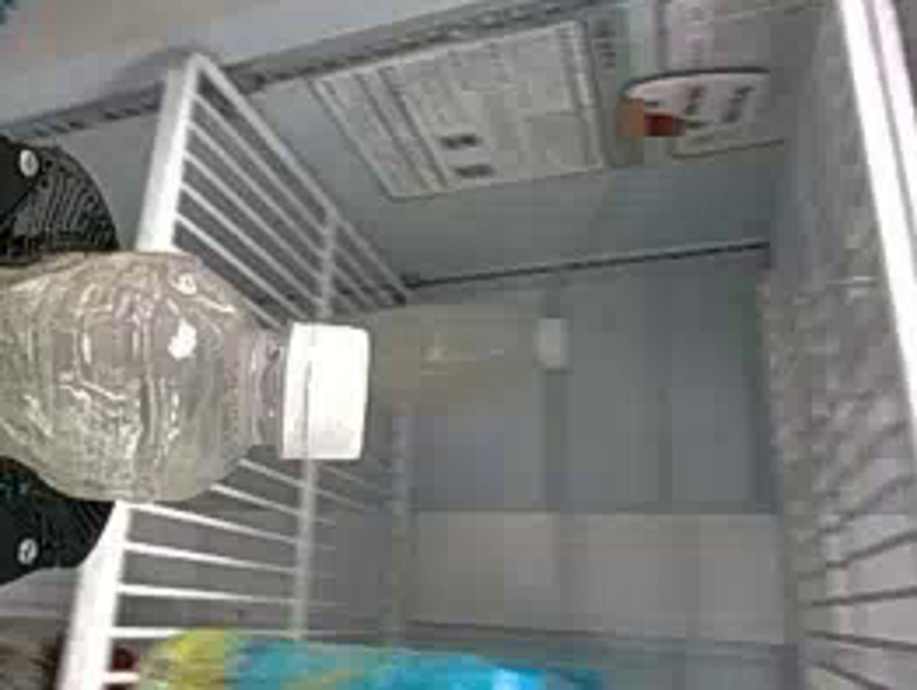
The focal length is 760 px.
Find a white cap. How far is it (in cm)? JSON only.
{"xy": [327, 369], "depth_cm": 15.9}
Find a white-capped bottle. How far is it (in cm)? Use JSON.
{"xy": [85, 366], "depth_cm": 14.2}
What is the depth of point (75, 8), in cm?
36.7
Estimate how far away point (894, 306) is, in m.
0.218
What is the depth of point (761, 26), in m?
0.349
